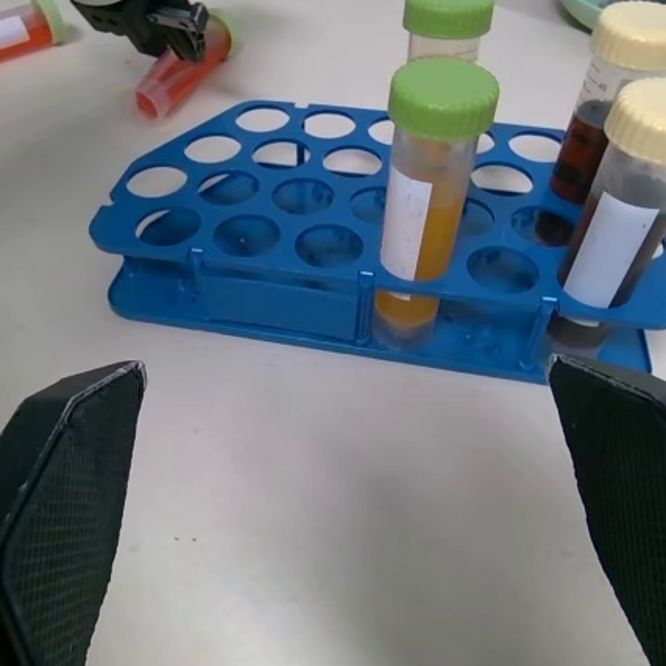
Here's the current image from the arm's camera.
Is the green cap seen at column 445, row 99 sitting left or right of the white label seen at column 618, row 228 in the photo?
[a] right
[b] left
b
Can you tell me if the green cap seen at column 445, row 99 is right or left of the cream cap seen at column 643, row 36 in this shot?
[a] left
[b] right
a
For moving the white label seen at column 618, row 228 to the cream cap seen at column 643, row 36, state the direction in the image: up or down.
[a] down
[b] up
b
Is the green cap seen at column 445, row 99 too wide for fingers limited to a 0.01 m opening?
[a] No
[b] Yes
b
